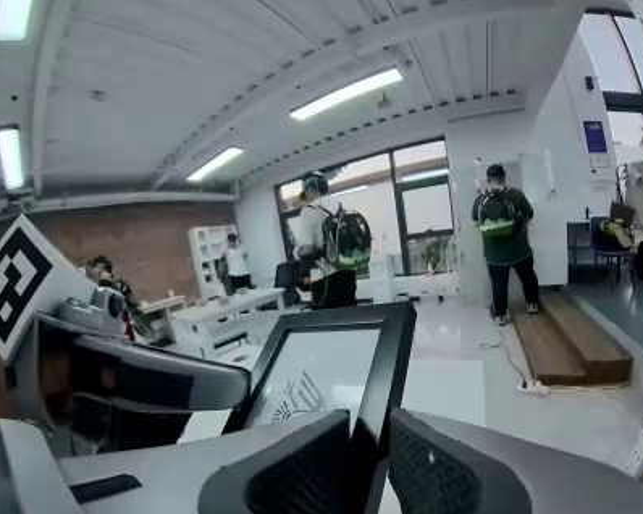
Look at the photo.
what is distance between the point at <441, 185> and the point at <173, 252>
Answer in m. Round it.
Roughly 5.0 meters in a straight line.

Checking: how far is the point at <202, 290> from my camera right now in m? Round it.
About 4.9 meters.

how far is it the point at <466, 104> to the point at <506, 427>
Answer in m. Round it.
Close to 4.0 meters.

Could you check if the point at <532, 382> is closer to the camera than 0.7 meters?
Nope.

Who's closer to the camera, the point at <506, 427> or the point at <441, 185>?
The point at <506, 427> is in front.

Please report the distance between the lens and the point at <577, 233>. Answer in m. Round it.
About 2.1 meters from the camera.

